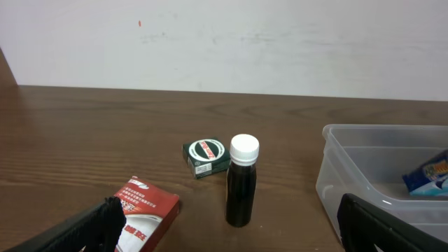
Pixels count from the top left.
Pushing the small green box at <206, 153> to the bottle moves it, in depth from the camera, closer
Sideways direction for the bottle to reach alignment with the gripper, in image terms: left.
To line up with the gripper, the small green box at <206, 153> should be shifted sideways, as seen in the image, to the right.
